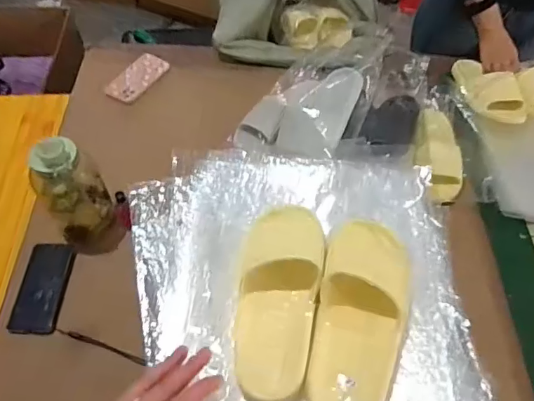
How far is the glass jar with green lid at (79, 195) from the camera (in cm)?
81.6
